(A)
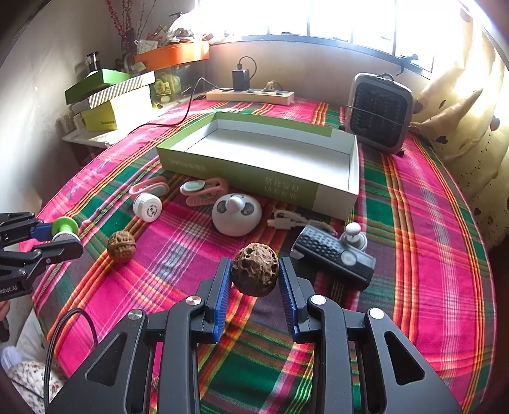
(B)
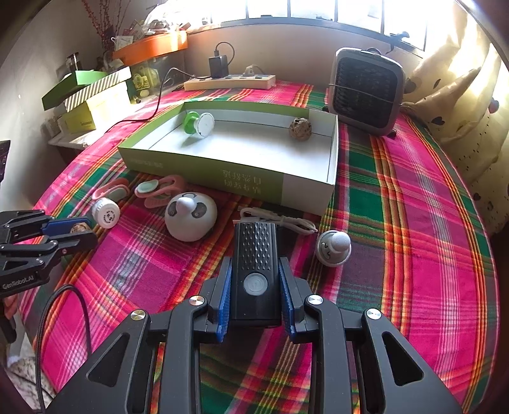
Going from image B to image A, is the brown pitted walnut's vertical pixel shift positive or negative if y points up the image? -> negative
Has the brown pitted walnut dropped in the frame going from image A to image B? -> no
